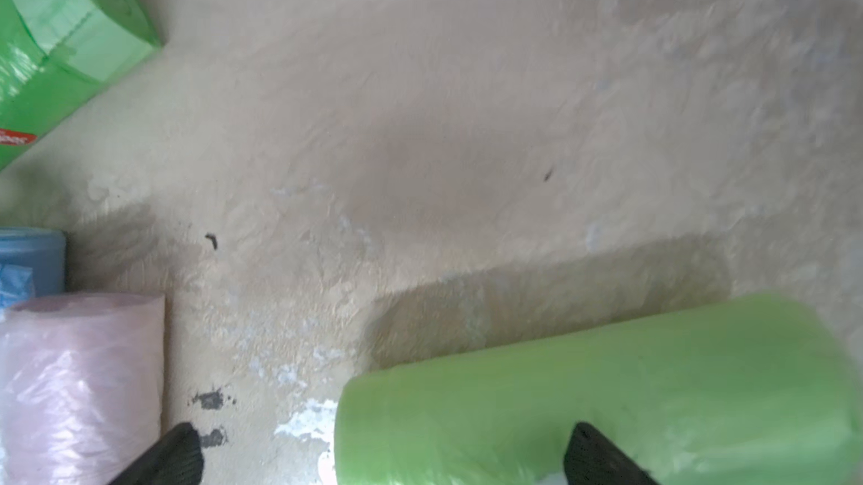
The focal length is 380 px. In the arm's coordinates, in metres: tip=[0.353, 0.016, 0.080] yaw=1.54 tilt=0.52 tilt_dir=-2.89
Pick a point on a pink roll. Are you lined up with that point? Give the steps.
Pink roll: at (75, 387)
Where the gripper would land: (395, 420)
Offset right in the image: about -0.116 m
Offset up in the image: about 0.002 m
Image right, in the arm's axes = (cos(yaw), sin(yaw)) = (cos(1.54), sin(1.54)) = (0.031, 1.000)
Image up, in the arm's axes = (-sin(yaw), cos(yaw)) = (-1.000, 0.031)
Move = offset right * image right + offset up * image up = -0.116 * (0.031, 1.000) + 0.002 * (-1.000, 0.031) = (-0.006, -0.116) m
New position = tip + move = (0.353, 0.016) + (-0.006, -0.116) = (0.347, -0.100) m
Length of the move = sqrt((-0.006)^2 + (-0.116)^2) = 0.116 m
Lined up (within 0.02 m)? 0.116 >= 0.02, so no
